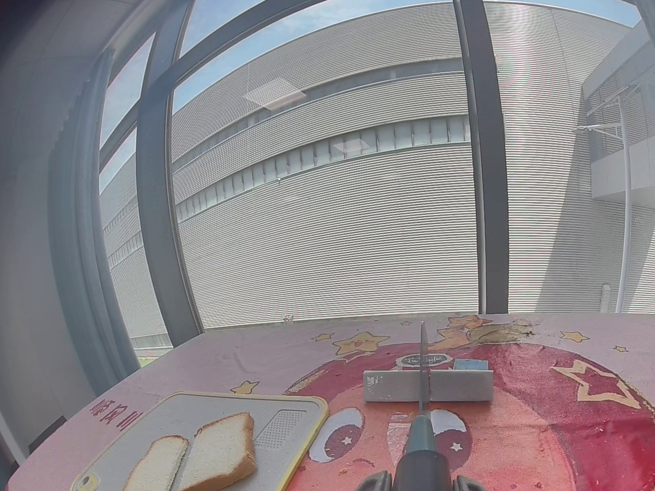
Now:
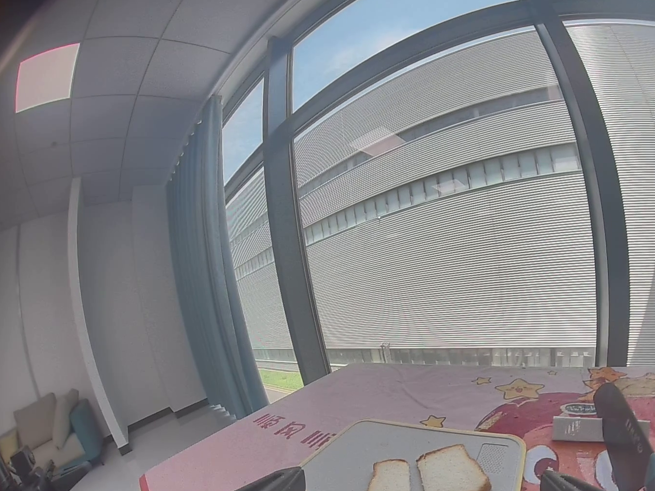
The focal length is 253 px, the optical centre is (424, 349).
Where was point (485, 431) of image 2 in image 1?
[293, 394]
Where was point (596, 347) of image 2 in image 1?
[478, 301]
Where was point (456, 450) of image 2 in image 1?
[237, 420]
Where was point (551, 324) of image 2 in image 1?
[430, 278]
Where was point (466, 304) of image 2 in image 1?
[339, 260]
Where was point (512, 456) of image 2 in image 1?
[304, 424]
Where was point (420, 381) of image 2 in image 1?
[258, 343]
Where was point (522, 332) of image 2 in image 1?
[400, 288]
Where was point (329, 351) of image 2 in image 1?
[205, 325]
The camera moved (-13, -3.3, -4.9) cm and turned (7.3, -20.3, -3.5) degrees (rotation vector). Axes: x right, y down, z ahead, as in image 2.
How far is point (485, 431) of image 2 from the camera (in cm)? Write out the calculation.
In image 1: (293, 394)
Lens distortion: too large to triangulate
Estimated depth ≈ 32.5 cm
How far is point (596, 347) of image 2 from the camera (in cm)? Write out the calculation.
In image 1: (478, 301)
Lens distortion: too large to triangulate
Estimated depth ≈ 78.3 cm
